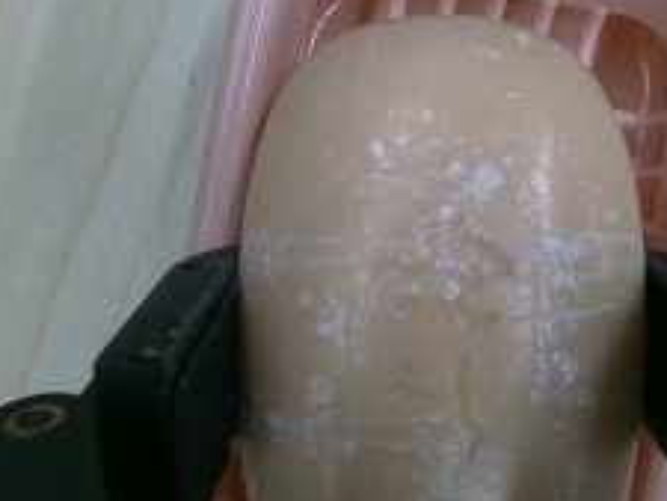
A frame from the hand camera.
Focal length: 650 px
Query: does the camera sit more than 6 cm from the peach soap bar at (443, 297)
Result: yes
